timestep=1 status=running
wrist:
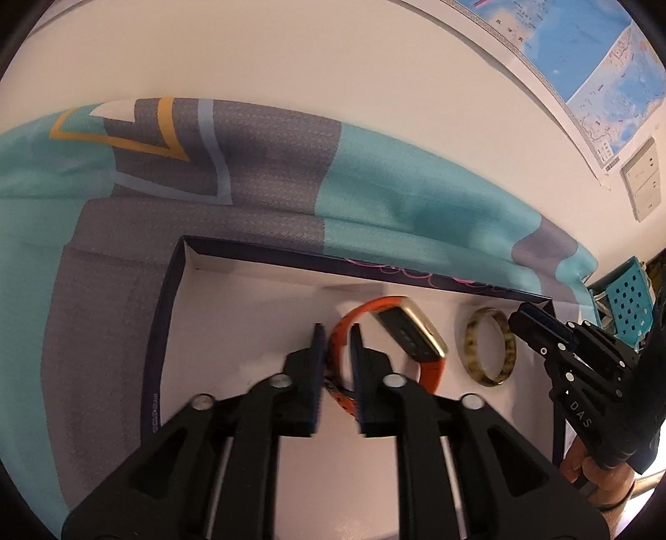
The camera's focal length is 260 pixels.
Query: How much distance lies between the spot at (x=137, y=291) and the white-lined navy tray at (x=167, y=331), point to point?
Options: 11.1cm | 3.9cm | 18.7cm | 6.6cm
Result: 3.9cm
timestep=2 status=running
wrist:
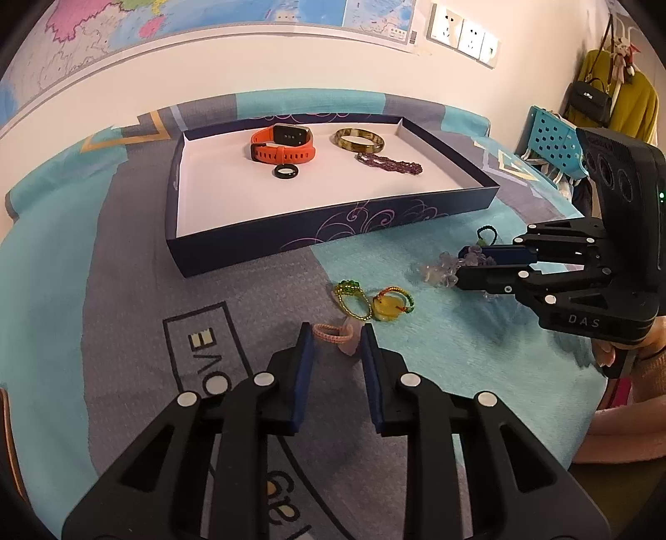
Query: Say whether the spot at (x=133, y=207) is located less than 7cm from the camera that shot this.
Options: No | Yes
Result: No
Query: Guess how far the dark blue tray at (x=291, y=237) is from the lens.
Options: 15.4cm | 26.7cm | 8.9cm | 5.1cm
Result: 15.4cm
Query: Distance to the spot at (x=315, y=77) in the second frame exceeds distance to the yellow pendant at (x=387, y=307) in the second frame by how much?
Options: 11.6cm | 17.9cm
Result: 17.9cm
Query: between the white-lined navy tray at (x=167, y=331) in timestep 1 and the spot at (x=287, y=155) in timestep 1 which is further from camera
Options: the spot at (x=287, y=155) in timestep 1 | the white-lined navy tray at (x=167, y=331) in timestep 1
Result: the spot at (x=287, y=155) in timestep 1
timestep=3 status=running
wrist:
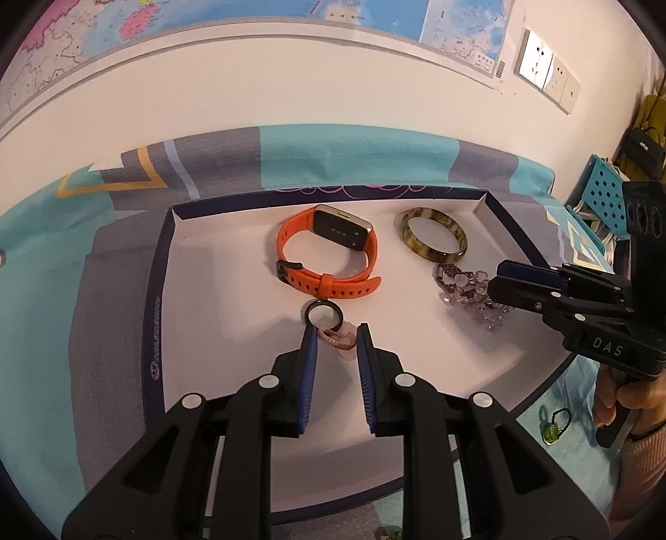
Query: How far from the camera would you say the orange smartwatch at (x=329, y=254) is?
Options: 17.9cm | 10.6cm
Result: 17.9cm
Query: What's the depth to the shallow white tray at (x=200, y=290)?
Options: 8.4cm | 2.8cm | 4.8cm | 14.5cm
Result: 14.5cm
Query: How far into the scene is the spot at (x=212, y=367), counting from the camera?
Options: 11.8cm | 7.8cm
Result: 11.8cm
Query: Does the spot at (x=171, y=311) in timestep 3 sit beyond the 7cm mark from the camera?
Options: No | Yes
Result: Yes
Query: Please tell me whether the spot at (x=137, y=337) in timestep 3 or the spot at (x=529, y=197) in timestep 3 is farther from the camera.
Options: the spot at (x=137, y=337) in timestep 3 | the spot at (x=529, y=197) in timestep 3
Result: the spot at (x=529, y=197) in timestep 3
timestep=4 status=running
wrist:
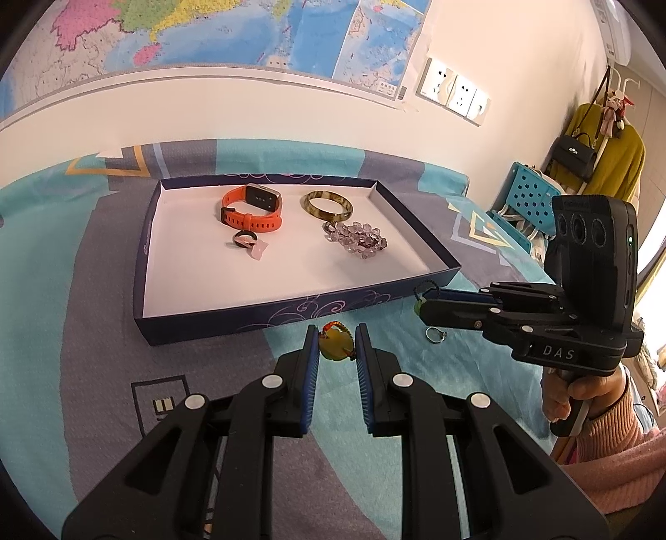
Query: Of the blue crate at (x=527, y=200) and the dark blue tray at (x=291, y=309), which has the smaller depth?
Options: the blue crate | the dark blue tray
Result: the dark blue tray
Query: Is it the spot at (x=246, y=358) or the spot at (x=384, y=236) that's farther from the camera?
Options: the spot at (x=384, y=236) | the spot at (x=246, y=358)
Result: the spot at (x=384, y=236)
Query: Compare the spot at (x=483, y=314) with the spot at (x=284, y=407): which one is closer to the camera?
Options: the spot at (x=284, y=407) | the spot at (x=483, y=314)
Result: the spot at (x=284, y=407)
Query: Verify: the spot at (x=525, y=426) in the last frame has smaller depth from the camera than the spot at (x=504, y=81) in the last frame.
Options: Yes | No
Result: Yes
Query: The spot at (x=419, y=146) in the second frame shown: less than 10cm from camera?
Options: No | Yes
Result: No
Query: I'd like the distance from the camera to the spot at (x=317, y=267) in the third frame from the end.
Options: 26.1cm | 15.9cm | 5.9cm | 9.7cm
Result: 15.9cm
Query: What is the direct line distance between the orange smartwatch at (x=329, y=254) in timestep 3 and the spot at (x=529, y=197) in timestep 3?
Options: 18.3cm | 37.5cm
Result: 37.5cm
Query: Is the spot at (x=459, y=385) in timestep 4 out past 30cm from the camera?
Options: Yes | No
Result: No
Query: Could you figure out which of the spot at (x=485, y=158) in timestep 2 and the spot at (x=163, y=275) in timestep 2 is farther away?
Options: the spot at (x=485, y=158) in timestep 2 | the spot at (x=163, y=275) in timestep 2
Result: the spot at (x=485, y=158) in timestep 2
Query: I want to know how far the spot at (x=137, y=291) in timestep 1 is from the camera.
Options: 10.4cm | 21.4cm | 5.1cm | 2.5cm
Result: 10.4cm
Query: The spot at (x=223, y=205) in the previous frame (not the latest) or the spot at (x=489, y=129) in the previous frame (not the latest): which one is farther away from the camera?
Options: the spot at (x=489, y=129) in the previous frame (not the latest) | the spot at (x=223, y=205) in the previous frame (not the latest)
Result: the spot at (x=489, y=129) in the previous frame (not the latest)
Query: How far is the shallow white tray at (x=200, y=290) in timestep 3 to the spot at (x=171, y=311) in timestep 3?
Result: 2.4cm
